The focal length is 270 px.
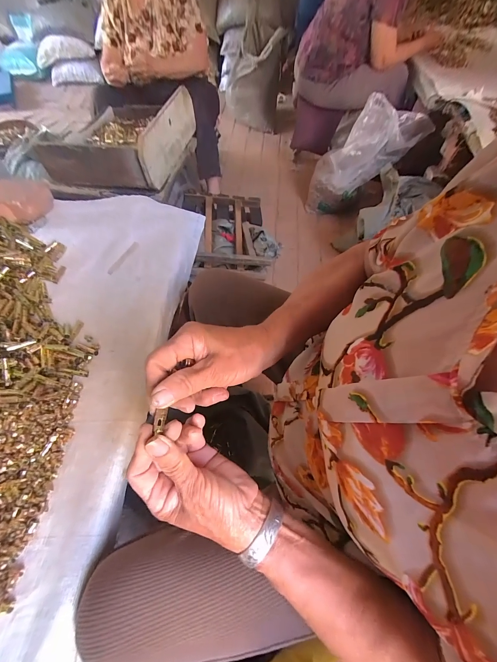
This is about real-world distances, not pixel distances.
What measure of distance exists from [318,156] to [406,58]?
0.58 m

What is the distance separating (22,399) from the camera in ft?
1.20

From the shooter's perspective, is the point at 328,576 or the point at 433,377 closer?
the point at 433,377

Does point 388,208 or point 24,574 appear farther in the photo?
point 388,208

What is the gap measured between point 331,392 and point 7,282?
584mm

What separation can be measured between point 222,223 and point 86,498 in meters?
0.92

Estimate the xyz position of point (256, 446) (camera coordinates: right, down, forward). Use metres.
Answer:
(0.019, 0.264, 0.585)

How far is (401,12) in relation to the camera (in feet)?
4.37

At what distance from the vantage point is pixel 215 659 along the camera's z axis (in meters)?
0.23

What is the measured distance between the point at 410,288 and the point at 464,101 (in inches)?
62.75

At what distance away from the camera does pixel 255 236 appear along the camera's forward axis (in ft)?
3.24

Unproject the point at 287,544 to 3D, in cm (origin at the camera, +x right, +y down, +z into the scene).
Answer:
(3.6, 19.2, 22.6)

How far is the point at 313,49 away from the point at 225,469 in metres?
1.91

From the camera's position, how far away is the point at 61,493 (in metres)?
0.31

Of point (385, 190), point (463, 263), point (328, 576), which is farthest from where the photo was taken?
point (385, 190)

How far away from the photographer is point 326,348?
261 millimetres

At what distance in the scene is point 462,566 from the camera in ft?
0.44

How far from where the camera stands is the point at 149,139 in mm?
846

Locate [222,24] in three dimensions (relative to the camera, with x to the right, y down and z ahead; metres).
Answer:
(-0.181, -2.150, 2.048)

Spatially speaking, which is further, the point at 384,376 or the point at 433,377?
the point at 384,376

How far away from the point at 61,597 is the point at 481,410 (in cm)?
40.6

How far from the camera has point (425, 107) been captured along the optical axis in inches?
51.68

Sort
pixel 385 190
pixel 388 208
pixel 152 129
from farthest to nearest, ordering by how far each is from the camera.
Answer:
pixel 385 190, pixel 388 208, pixel 152 129
